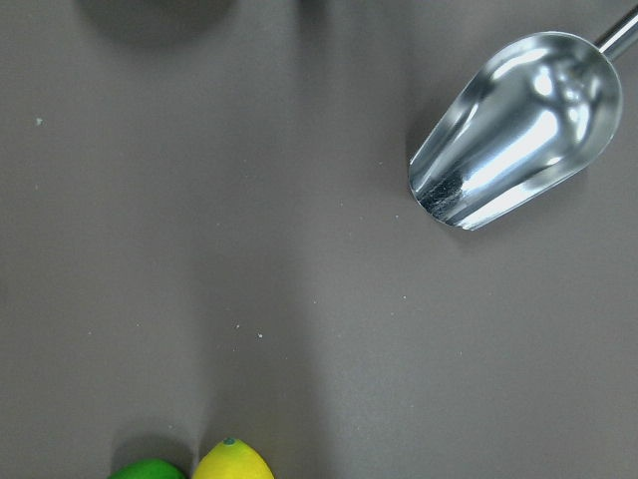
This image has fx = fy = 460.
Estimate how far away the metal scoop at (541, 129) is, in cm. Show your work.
Actual span ≈ 10.0 cm
Opposite edges: (497, 52), (569, 177)
Span in the image = √((569 - 497)² + (177 - 52)²) = 144 px
Distance = focal length × actual span / span in the image = 460 × 10.0 / 144 = 31.9 cm
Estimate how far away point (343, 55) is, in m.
0.348
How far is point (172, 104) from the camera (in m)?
0.359
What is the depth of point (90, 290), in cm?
37.3
